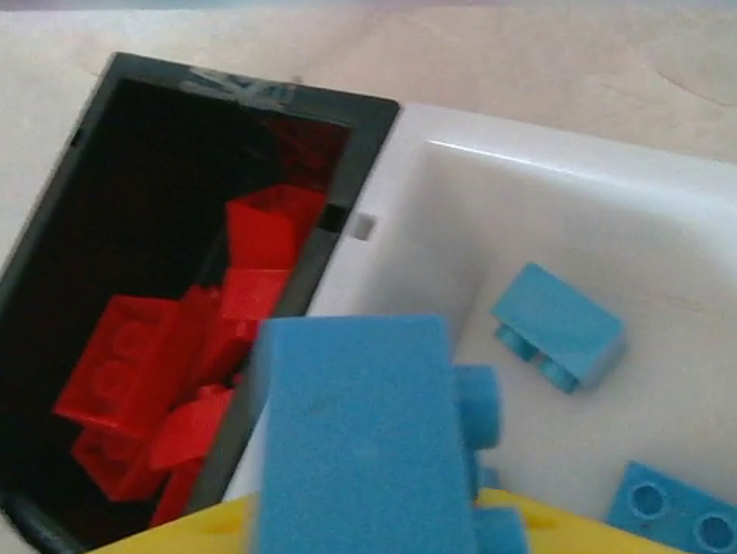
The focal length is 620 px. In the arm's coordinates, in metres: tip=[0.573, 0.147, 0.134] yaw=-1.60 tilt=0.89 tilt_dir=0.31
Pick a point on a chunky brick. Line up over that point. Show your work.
Chunky brick: pixel (367, 479)
Where the gripper would land: (511, 522)
Offset right in the picture ≈ 0.014 m, ignoring height (the point only appears left of the landing spot because of the viewpoint)
Offset up in the picture ≈ 0.004 m
Picture right, in the arm's axes = (cos(yaw), sin(yaw)) = (cos(-1.60), sin(-1.60)) = (-0.029, -1.000)
Picture up, in the arm's axes = (-sin(yaw), cos(yaw)) = (1.000, -0.029)
Move = offset right · picture right + offset up · picture up = 0.014 · (-0.029, -1.000) + 0.004 · (1.000, -0.029) = (0.004, -0.014) m
New position = tip + move = (0.573, 0.147) + (0.004, -0.014) = (0.577, 0.133) m
Distance to move = √(0.004² + (-0.014)²) = 0.015 m
Lined up already (within 0.02 m)? 0.015 < 0.02, so yes
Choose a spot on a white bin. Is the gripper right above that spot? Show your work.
White bin: pixel (687, 226)
Where the gripper would land: (511, 522)
Offset right in the picture ≈ 0.055 m
Offset up in the picture ≈ 0.060 m
Picture right, in the arm's axes = (cos(yaw), sin(yaw)) = (cos(-1.60), sin(-1.60)) = (-0.029, -1.000)
Picture up, in the arm's axes = (-sin(yaw), cos(yaw)) = (1.000, -0.029)
Move = offset right · picture right + offset up · picture up = 0.055 · (-0.029, -1.000) + 0.060 · (1.000, -0.029) = (0.058, -0.057) m
New position = tip + move = (0.573, 0.147) + (0.058, -0.057) = (0.631, 0.090) m
Distance to move = √(0.058² + (-0.057)²) = 0.081 m
Lined up (within 0.02 m)? 0.081 ≥ 0.02, so no
